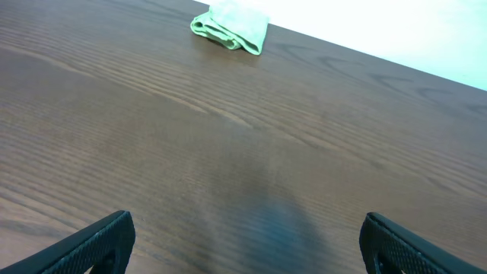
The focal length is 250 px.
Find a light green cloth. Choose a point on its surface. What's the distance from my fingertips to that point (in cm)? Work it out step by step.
Where the fingertips would meet: at (242, 225), depth ~ 9.5 cm
Light green cloth: at (232, 23), depth ~ 43.8 cm
Forward = object depth - fingertip depth = 43.8 - 9.5 = 34.3 cm
Right of the fingertips ~ -2.2 cm
Down from the fingertips ~ -23.6 cm
Distance = sqrt(forward**2 + right**2 + down**2) = sqrt(34.3**2 + (-2.2)**2 + (-23.6)**2) = 41.7 cm
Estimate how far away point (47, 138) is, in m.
0.252
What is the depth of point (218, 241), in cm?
21.8
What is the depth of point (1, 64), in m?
0.311
